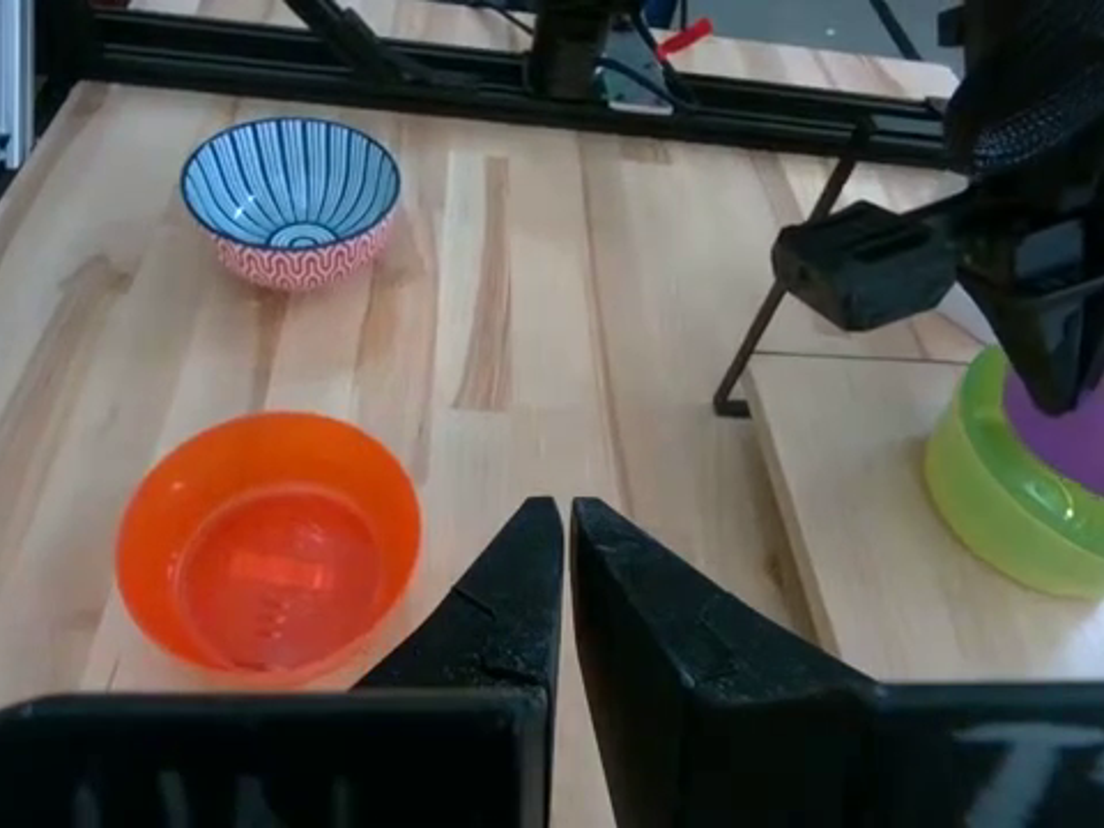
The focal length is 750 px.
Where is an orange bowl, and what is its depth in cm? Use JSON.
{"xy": [267, 541], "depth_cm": 33.8}
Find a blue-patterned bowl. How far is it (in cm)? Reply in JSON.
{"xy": [288, 175], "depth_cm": 45.7}
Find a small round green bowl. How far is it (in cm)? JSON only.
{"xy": [1086, 548], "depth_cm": 28.5}
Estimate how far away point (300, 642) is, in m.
0.312
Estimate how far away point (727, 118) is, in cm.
59.3
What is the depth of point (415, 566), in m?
0.323
